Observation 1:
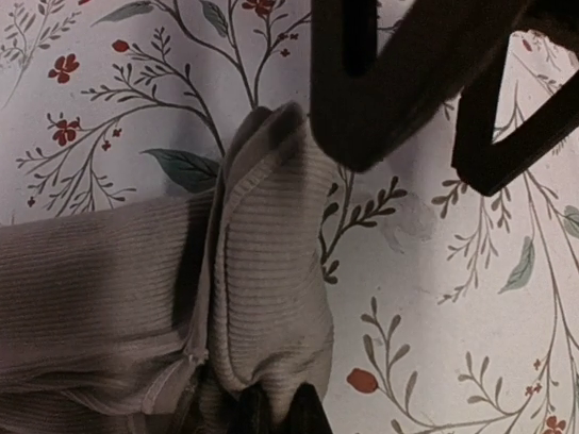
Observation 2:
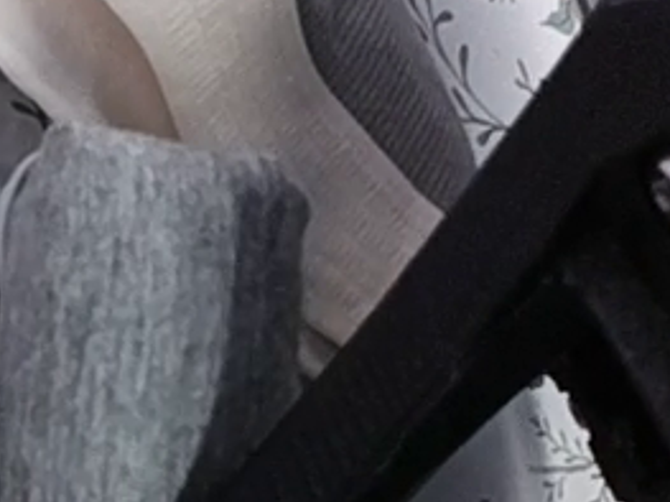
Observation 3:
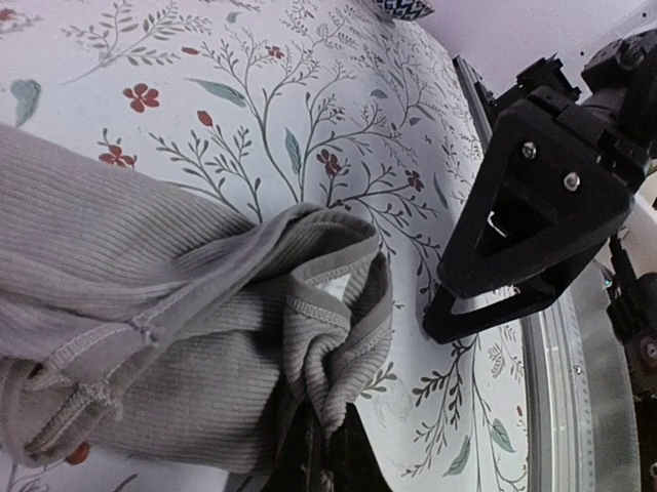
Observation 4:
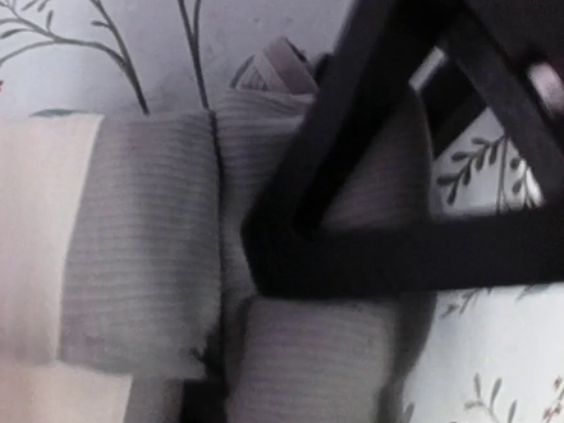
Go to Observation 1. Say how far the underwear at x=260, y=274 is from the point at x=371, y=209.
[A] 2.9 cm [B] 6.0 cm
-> B
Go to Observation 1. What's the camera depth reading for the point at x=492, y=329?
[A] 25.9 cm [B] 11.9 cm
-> B
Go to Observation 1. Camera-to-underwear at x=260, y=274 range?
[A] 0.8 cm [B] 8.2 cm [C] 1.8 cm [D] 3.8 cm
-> B
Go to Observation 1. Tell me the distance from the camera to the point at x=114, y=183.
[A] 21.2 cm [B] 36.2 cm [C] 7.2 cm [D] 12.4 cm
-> D
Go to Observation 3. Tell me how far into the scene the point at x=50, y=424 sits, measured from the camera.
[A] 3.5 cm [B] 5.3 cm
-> B
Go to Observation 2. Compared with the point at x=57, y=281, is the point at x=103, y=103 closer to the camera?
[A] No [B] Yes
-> A
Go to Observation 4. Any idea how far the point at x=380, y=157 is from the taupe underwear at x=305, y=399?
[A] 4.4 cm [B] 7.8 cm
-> A
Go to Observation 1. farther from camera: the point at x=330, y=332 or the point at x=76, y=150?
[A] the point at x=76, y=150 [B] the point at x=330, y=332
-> A
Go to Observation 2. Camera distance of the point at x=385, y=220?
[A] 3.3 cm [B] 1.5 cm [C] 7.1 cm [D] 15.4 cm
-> D
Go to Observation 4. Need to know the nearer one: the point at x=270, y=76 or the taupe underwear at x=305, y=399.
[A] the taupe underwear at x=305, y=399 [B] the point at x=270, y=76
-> A
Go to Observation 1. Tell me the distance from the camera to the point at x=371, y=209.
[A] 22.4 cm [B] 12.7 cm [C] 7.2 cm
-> B
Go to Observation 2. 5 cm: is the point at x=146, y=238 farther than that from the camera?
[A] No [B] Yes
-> B
